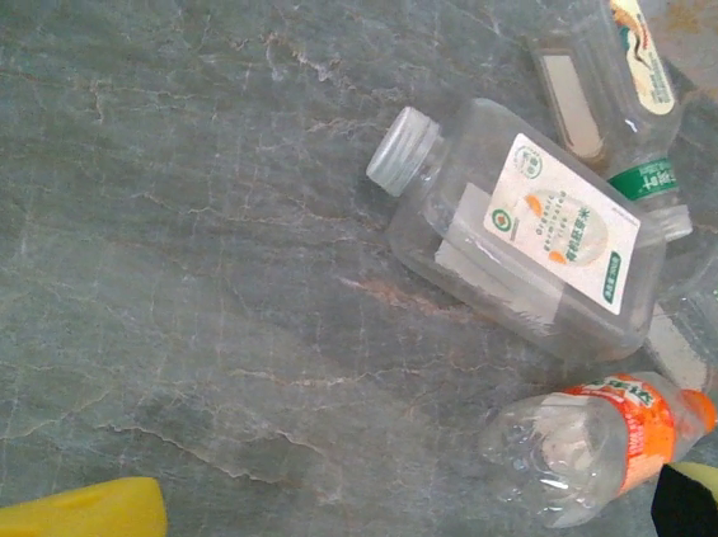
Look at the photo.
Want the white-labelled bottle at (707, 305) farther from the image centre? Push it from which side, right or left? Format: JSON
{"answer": "left"}
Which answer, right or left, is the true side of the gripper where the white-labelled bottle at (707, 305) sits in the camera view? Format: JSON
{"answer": "right"}
